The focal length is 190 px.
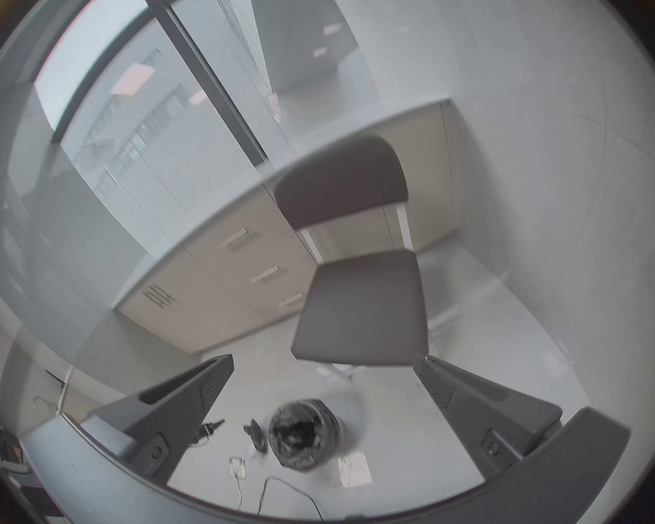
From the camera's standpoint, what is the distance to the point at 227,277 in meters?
0.830

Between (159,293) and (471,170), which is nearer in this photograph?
(471,170)

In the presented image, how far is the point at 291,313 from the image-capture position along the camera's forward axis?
3.945 ft

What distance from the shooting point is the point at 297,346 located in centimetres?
51.6

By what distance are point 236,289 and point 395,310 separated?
760 millimetres

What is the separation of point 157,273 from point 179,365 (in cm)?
79.3

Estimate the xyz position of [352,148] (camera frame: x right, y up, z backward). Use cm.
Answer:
(6.5, 28.5, -43.4)

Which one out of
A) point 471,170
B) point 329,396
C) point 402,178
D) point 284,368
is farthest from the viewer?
point 284,368

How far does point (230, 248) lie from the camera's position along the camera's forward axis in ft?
2.441

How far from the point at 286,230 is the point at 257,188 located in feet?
0.674

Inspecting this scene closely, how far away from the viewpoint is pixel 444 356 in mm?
688

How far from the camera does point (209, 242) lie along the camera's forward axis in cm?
70.4

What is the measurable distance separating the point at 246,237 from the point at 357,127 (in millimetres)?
593

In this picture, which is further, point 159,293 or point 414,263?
point 159,293

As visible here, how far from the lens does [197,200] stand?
1006 millimetres

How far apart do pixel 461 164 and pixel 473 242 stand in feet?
1.383

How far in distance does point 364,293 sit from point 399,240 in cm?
48.9

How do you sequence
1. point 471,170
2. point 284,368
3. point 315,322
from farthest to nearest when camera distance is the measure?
point 284,368
point 471,170
point 315,322

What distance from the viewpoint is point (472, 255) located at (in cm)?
92.7

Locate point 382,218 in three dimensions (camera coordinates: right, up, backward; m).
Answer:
(0.245, 0.192, -0.821)

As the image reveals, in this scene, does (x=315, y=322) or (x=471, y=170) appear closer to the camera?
(x=315, y=322)

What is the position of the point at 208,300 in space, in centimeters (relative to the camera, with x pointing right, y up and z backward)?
(-63.3, -20.6, -89.3)

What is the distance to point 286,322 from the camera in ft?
3.877
